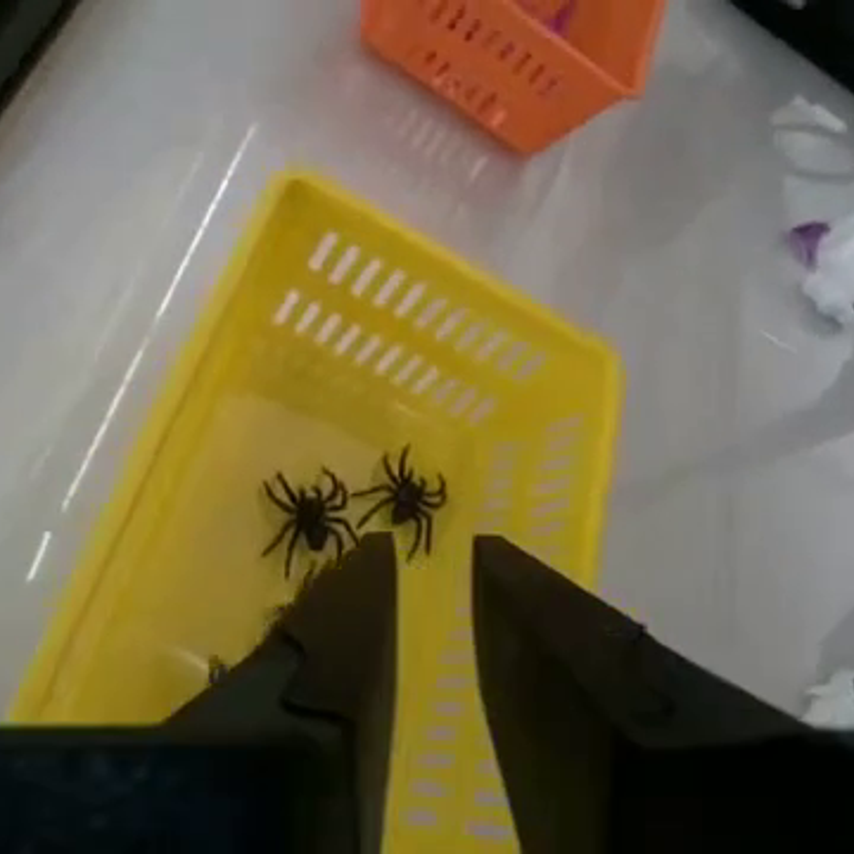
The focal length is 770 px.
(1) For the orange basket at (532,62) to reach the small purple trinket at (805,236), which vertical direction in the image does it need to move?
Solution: down
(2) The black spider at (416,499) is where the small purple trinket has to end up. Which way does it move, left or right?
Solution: left
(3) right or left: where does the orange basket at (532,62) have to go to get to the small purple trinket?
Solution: right
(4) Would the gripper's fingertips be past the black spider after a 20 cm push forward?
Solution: yes
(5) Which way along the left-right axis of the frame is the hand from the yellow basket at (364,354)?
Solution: right
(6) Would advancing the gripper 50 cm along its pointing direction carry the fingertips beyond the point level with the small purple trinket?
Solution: yes
